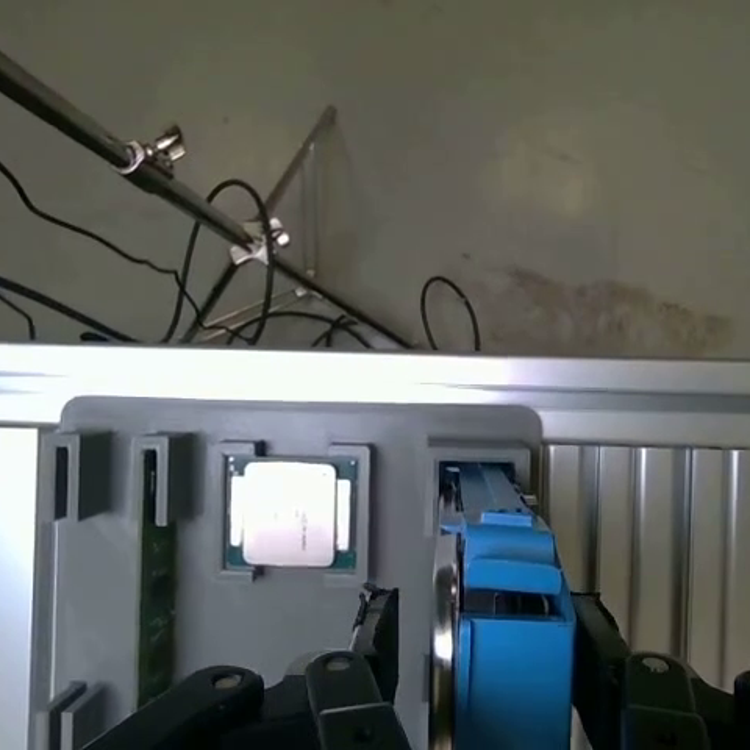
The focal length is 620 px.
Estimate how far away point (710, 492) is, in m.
0.267
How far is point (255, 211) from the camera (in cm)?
110.8
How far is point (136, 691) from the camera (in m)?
0.236
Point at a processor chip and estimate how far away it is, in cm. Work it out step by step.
Location: (288, 513)
Opposite edges: (225, 513), (355, 513)
Span in pixels = 355 − 225 = 130 px
Actual span ≈ 5.4 cm
Depth = focal length × actual span / span in pixels = 620 × 5.4 / 130 = 25.8 cm
